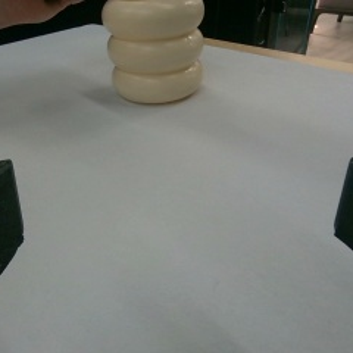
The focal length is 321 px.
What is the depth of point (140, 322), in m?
0.15
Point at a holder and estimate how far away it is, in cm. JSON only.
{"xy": [158, 50], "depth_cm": 30.4}
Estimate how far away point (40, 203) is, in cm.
22.2
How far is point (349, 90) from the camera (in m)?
0.34
